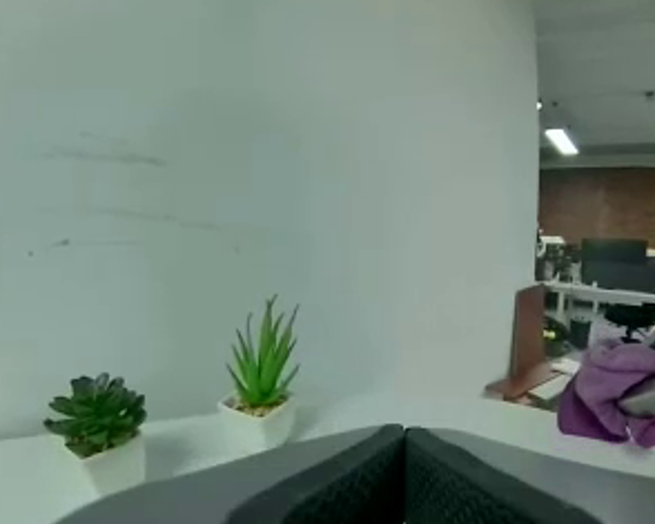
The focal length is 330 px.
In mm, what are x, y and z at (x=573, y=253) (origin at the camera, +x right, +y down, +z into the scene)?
(2449, -96, 2797)

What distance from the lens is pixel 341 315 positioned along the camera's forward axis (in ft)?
1.804

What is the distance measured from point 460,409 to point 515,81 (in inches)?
48.30

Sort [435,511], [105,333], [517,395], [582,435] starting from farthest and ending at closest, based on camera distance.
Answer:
[517,395]
[105,333]
[582,435]
[435,511]

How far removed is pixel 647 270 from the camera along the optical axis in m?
2.092

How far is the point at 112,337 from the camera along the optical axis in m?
0.335

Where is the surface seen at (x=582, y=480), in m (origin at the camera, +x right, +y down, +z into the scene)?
(0.054, 0.050, 0.053)

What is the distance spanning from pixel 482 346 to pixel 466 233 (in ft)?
1.274

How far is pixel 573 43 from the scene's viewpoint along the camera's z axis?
6.553ft

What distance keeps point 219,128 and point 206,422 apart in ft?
1.079

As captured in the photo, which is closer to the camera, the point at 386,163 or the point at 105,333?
the point at 105,333

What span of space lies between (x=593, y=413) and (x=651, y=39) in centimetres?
322.7

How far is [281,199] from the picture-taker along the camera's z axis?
46.3cm

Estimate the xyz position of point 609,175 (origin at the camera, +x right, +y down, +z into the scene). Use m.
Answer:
(4.035, -1.316, 3.738)

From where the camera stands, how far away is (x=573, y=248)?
282.5cm

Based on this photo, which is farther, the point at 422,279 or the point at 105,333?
the point at 422,279

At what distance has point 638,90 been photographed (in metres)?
2.314

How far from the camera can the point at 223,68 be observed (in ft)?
1.270

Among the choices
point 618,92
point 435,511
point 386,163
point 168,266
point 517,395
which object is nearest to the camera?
point 435,511

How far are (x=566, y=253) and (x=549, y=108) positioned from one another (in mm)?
1863

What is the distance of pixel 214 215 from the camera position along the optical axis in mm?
404

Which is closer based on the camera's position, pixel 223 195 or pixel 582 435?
pixel 582 435

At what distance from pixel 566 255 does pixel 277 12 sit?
3.462 metres
